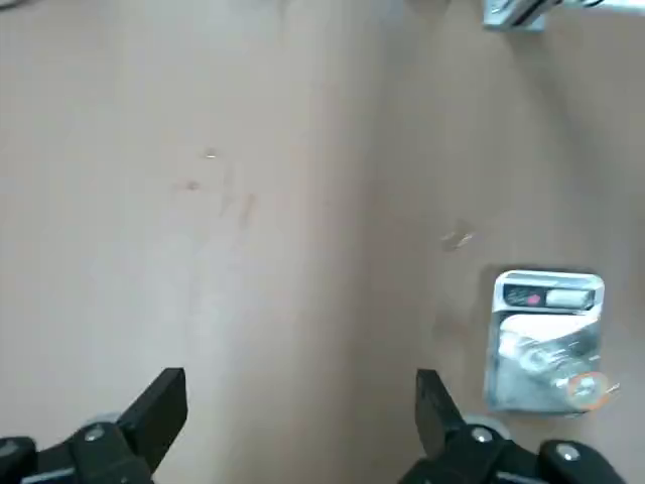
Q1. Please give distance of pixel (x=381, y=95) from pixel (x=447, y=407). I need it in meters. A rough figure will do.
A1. distance from pixel (x=381, y=95) to pixel (x=447, y=407) is roughly 0.50 meters

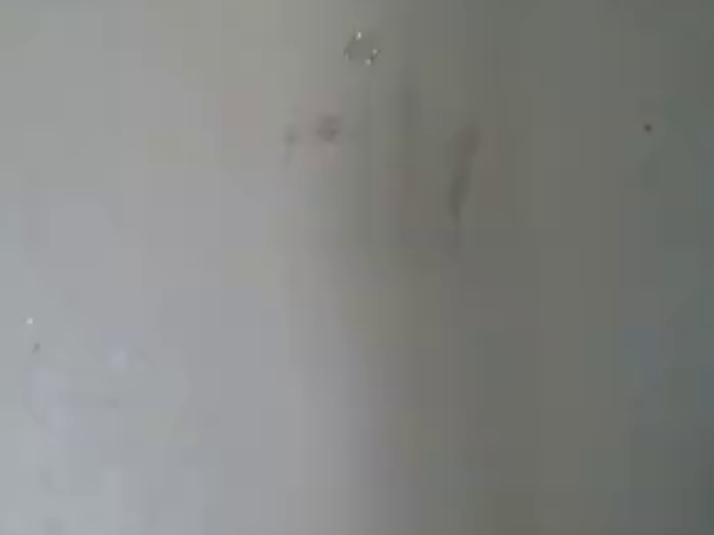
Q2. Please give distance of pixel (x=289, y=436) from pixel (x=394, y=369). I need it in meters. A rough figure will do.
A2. distance from pixel (x=289, y=436) to pixel (x=394, y=369) is roughly 0.08 meters

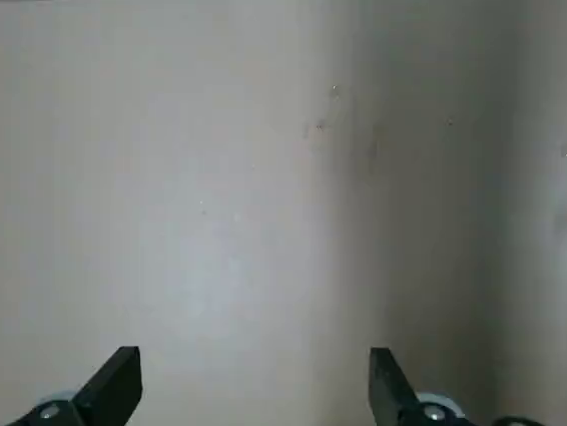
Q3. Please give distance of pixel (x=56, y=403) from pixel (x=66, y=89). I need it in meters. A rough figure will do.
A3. distance from pixel (x=56, y=403) to pixel (x=66, y=89) is roughly 0.59 meters

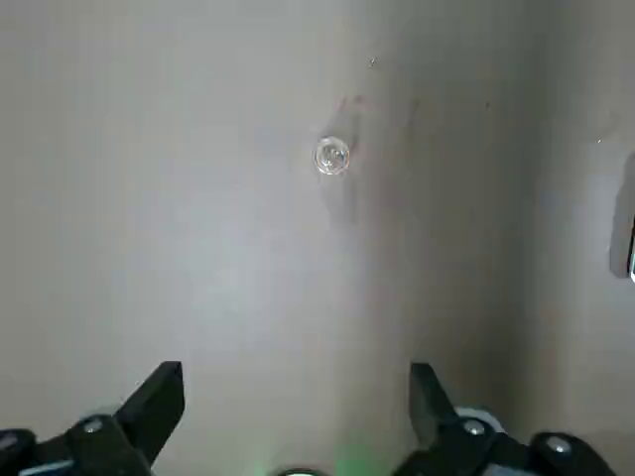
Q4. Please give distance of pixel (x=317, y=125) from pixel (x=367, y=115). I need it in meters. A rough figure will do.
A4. distance from pixel (x=317, y=125) to pixel (x=367, y=115) is roughly 0.08 meters

